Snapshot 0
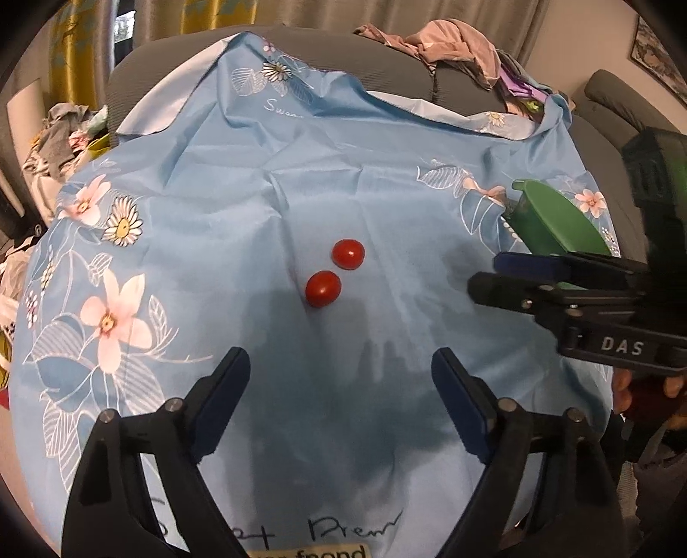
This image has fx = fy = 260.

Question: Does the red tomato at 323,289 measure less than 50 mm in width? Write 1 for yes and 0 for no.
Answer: 1

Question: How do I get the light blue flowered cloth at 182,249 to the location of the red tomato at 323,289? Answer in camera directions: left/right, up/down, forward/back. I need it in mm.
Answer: right 130 mm, down 35 mm, back 10 mm

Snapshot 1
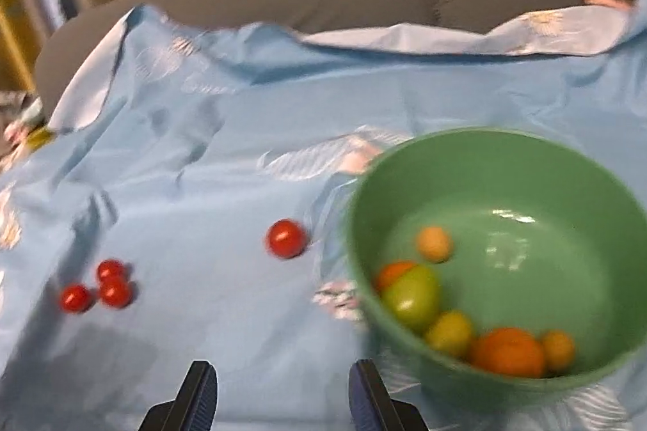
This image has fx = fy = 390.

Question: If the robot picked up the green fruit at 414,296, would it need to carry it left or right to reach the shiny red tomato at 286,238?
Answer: left

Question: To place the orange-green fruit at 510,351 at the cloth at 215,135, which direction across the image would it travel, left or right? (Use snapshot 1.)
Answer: left

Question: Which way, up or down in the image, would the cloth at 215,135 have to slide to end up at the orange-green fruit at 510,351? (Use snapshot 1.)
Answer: down

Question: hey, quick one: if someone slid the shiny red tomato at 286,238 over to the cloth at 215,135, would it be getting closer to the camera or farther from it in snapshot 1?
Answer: farther

